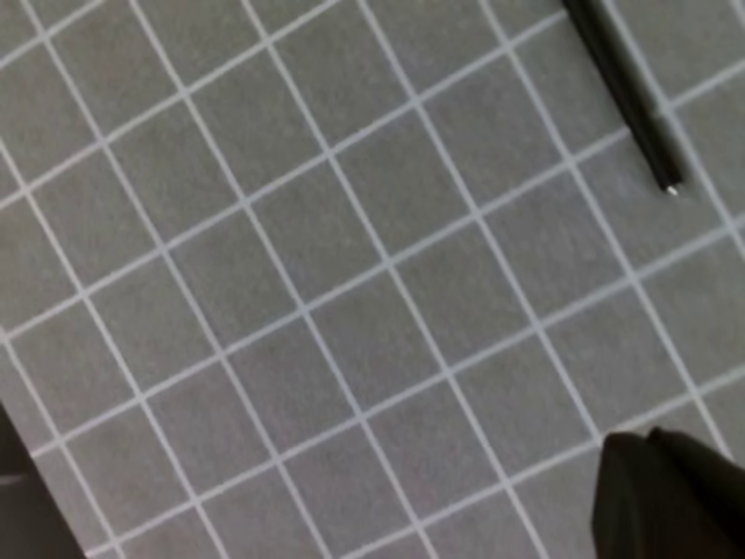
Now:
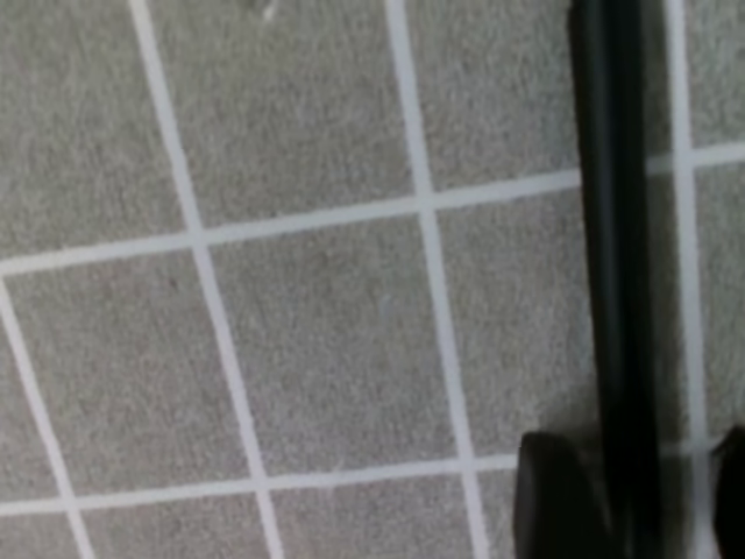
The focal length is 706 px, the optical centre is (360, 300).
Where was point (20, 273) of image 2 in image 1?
[344, 151]
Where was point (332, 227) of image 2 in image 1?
[476, 77]
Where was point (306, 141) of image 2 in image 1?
[455, 45]
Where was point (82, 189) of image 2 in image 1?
[365, 102]
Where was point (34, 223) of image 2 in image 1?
[346, 125]
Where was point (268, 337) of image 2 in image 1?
[462, 138]
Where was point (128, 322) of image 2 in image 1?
[397, 156]
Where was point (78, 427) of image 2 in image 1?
[384, 220]
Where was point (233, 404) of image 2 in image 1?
[454, 179]
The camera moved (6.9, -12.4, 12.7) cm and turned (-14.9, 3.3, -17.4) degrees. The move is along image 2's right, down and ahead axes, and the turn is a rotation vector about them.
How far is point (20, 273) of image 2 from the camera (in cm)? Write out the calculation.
Match in image 1: (344, 151)
Lens distortion: small
With the camera's turn undone = (344, 151) rotated by (14.9, -3.3, 17.4) degrees = (380, -58)
Parallax in x = 380 - 20 = 360 px
Pixels from centre = 380 - 360 = 20 px
Depth = (focal length * move right - pixels from centre * move ahead) / parallax = (706 * 6.9 - 20 * 12.7) / 360 = (4871.4 - 254) / 360 = 4617.4 / 360 = 12.8 cm
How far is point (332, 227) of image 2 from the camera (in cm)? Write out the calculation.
Match in image 1: (476, 77)
Lens distortion: small
With the camera's turn undone = (476, 77) rotated by (14.9, -3.3, 17.4) degrees = (544, -95)
Parallax in y = -95 - 227 = -322 px
Pixels from centre = -95 - 300 = -395 px
Depth = (focal length * move down - pixels from centre * move ahead) / parallax = (706 * (-12.4) - (-395) * 12.7) / (-322) = (-8754.4 - (-5016.5)) / (-322) = -3737.9 / (-322) = 11.6 cm
